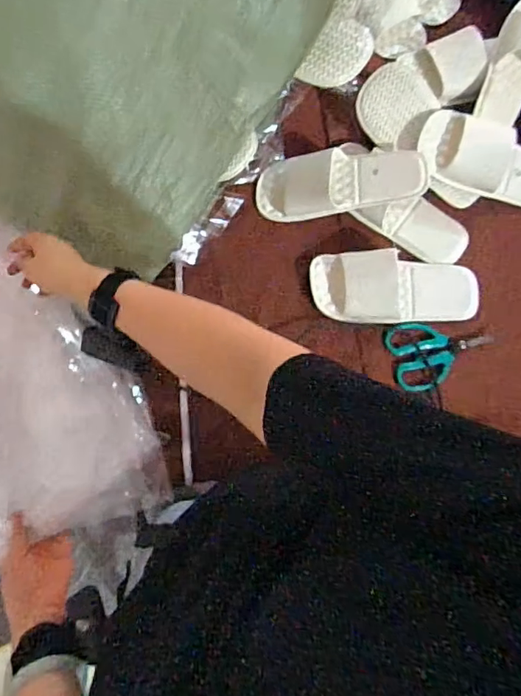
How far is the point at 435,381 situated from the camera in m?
0.734

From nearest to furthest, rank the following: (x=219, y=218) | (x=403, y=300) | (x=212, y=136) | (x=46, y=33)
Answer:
(x=46, y=33)
(x=212, y=136)
(x=219, y=218)
(x=403, y=300)

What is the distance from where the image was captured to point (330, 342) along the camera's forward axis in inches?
28.60

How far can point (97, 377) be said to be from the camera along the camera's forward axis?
1.987ft

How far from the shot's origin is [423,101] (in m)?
0.729

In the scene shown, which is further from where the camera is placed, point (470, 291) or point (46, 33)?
point (470, 291)

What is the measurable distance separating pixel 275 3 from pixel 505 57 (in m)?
0.376

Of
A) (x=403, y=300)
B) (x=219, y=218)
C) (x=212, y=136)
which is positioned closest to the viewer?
(x=212, y=136)

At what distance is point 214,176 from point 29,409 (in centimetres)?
37.1

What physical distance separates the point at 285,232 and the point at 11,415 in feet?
1.477

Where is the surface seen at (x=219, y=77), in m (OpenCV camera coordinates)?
(-0.049, -0.325, 0.568)

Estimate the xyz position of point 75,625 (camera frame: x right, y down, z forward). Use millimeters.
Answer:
(-193, 280, 530)

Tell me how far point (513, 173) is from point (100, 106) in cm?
59.8

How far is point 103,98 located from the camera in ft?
1.705

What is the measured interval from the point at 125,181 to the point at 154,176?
1.43 inches

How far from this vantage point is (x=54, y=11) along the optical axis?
1.546ft

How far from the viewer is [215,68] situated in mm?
562

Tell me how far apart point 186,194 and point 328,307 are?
25.5 cm

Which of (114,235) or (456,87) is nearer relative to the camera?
(114,235)

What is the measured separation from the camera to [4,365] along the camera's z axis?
23.42 inches

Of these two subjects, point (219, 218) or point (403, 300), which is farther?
point (403, 300)

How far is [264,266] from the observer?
2.427ft

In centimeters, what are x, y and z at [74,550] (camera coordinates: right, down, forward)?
(-22.3, 23.6, 60.1)
